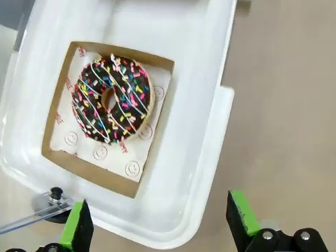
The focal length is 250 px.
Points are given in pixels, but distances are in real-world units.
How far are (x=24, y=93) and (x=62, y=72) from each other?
10.1 centimetres

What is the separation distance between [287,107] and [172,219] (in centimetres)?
16.9

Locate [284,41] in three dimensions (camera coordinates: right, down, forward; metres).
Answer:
(0.129, -0.092, 0.243)

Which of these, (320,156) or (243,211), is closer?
(243,211)

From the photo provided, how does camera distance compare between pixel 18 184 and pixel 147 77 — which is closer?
pixel 147 77

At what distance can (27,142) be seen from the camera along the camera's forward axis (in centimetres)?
32.2

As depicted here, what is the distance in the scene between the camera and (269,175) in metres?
0.247

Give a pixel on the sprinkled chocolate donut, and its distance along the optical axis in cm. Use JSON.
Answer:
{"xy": [112, 98], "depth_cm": 25.1}

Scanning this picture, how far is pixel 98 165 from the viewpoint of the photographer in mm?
285

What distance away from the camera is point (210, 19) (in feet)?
0.839

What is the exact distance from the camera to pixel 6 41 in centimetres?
29.2

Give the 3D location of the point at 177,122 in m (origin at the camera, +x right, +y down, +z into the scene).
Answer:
(0.009, -0.004, 0.263)

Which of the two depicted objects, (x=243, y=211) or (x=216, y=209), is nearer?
(x=243, y=211)

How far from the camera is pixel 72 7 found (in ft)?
0.998

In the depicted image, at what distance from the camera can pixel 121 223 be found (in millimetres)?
262

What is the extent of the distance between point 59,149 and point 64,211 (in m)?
0.084

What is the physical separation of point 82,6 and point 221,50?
198 millimetres

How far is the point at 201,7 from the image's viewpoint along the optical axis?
0.849 feet
